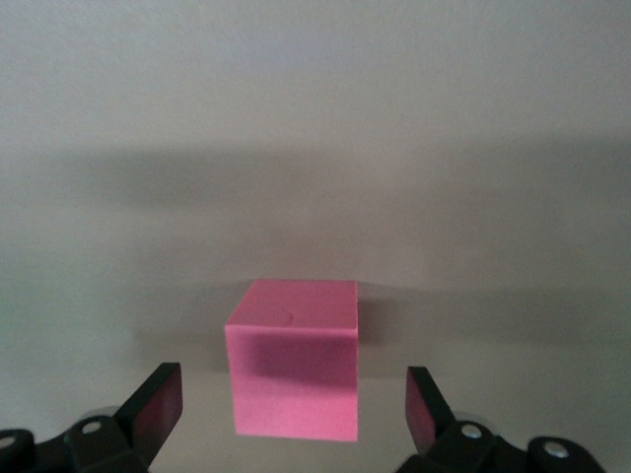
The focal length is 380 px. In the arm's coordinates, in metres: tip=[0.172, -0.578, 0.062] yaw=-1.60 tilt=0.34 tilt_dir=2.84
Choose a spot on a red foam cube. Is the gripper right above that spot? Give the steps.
Red foam cube: pixel (292, 371)
Where the gripper would land: (295, 378)
Offset right in the image ~ -0.002 m
Offset up in the image ~ 0.004 m
Image right, in the arm's axes = (cos(yaw), sin(yaw)) = (cos(-1.60), sin(-1.60)) = (-0.029, -1.000)
Image up, in the arm's axes = (-sin(yaw), cos(yaw)) = (1.000, -0.029)
Move = offset right * image right + offset up * image up = -0.002 * (-0.029, -1.000) + 0.004 * (1.000, -0.029) = (0.004, 0.002) m
New position = tip + move = (0.172, -0.578) + (0.004, 0.002) = (0.176, -0.576) m
Distance to move = sqrt(0.004**2 + 0.002**2) = 0.004 m
Lined up (within 0.02 m)? 0.004 < 0.02, so yes
